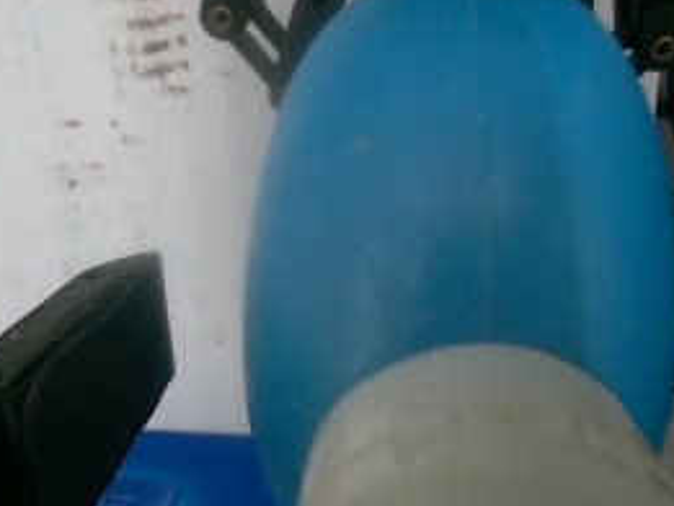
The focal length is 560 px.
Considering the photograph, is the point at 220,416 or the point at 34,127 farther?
the point at 220,416

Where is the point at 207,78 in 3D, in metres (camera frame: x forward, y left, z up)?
(0.276, 0.063, 0.086)

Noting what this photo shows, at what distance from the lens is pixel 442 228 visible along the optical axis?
0.235 feet

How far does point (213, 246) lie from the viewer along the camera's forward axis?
0.30 metres

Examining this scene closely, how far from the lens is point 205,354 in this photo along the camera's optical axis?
12.83 inches

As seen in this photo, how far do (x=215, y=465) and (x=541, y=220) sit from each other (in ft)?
0.94

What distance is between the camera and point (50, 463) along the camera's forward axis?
68 mm

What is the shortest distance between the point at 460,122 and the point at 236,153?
0.23m

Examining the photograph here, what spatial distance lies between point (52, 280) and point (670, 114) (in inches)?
29.89

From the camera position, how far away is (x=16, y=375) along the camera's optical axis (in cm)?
6.4

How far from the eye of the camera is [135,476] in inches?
12.10

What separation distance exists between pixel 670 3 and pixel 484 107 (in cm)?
7.1

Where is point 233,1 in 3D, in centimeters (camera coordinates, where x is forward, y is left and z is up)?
(12.6, 2.3, 5.7)

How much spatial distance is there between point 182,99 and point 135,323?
0.22 meters

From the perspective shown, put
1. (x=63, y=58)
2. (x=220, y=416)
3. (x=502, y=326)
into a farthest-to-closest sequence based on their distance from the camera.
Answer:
(x=220, y=416) > (x=63, y=58) > (x=502, y=326)

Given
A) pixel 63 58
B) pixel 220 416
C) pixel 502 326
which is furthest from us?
pixel 220 416

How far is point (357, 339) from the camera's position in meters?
0.07

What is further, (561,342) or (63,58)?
(63,58)

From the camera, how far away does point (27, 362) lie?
0.07 meters

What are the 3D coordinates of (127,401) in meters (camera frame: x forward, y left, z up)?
(0.085, 0.031, -0.022)

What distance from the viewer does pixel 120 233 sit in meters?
0.31

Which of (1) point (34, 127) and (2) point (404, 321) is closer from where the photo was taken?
(2) point (404, 321)

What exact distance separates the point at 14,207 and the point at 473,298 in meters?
0.31
